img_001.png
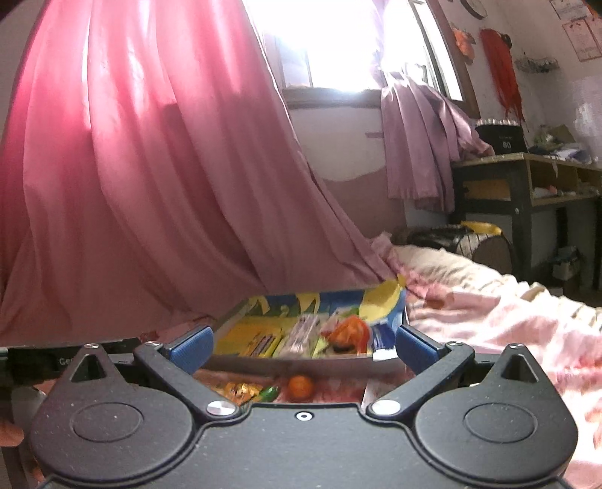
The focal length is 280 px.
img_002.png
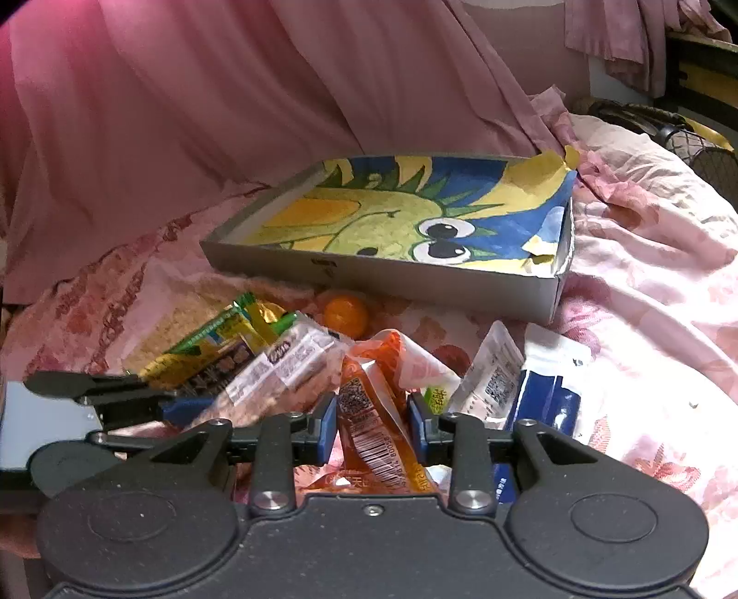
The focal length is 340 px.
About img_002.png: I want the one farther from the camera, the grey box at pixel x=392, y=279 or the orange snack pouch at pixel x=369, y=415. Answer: the grey box
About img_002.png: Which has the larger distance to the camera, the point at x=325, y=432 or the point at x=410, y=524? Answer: the point at x=325, y=432
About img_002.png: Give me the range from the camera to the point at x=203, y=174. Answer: 0.576 meters
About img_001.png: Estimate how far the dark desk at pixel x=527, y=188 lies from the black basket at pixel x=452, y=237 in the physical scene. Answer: 0.314 meters
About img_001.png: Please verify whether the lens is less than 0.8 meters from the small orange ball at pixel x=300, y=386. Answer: yes
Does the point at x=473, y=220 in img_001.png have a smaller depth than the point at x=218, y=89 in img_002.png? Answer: no
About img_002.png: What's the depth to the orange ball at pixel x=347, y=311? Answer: 0.250 meters
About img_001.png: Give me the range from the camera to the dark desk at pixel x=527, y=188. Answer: 0.622 meters
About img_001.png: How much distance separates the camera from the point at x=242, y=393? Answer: 0.361 meters
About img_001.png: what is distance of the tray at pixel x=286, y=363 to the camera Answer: 0.384 meters
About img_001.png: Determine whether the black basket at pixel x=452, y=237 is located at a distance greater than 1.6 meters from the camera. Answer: no
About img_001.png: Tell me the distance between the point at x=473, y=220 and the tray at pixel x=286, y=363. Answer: 0.851 meters
